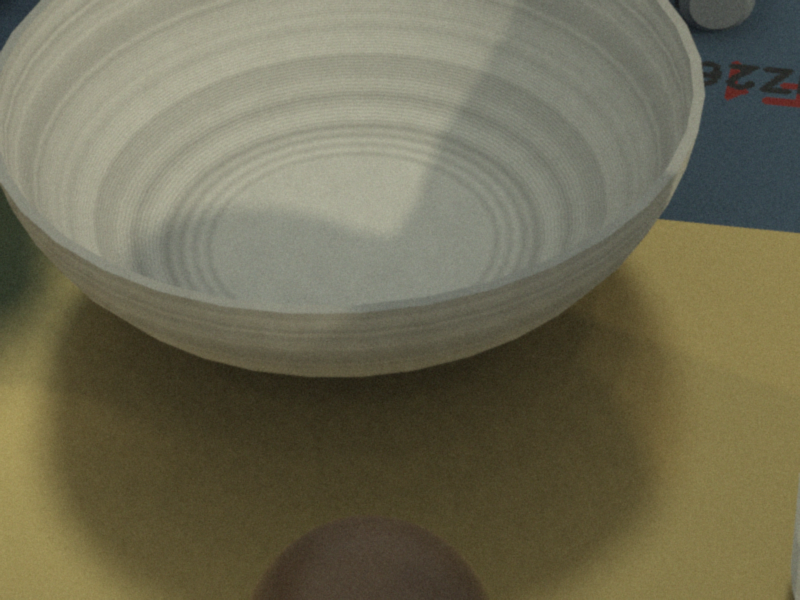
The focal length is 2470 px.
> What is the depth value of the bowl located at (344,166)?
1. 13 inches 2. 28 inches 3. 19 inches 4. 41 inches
2
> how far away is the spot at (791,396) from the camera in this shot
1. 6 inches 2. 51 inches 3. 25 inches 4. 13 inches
3
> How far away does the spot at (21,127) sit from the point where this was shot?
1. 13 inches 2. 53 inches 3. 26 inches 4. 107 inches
3
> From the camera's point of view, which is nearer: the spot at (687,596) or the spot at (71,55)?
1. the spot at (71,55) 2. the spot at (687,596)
2
